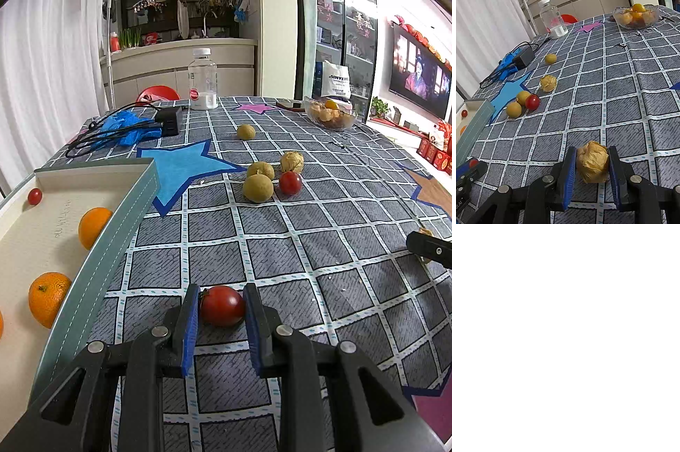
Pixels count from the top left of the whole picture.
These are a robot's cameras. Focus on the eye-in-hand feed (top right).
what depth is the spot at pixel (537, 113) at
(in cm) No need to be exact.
Depth: 22 cm.
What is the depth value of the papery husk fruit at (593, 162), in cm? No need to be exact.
Depth: 10 cm.
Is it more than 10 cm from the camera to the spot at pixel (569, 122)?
yes
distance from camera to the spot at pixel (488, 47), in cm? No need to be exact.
I'd estimate 91 cm.
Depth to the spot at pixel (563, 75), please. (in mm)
I'd estimate 265 mm.
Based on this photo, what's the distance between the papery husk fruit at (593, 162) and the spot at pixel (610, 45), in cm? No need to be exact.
They're about 25 cm apart.
